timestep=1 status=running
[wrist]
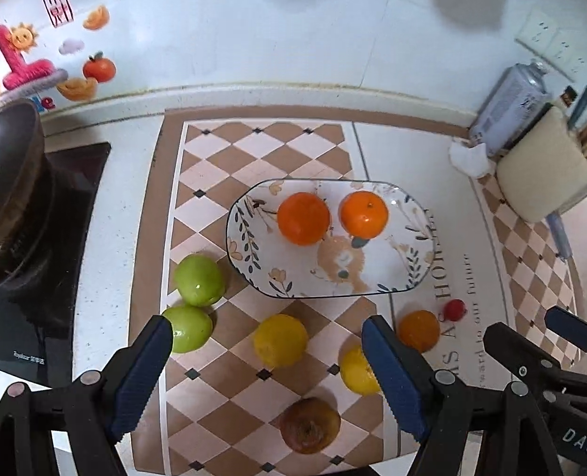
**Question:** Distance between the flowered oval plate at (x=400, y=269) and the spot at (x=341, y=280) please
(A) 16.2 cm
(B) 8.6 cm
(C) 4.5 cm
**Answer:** (B)

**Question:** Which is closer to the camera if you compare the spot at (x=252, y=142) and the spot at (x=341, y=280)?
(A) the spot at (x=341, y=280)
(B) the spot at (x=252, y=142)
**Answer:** (A)

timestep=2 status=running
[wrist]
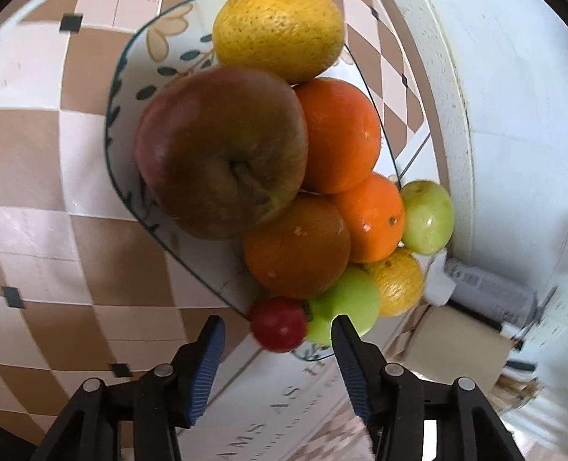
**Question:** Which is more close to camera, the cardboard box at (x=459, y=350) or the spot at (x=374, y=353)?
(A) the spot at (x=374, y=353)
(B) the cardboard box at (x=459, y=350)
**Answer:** (A)

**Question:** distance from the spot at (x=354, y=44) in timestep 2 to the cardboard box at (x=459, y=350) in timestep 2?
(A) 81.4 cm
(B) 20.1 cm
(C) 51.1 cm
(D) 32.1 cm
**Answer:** (C)

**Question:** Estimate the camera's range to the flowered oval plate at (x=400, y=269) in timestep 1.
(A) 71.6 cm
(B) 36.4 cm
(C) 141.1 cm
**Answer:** (B)

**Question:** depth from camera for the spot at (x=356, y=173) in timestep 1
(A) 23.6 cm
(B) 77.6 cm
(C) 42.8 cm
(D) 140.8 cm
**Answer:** (C)

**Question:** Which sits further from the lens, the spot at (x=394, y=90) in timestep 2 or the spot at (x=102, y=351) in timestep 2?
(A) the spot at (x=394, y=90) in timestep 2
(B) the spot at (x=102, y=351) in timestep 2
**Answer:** (A)

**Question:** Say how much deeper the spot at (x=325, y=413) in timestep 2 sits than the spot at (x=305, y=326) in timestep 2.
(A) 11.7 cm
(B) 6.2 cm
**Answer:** (A)

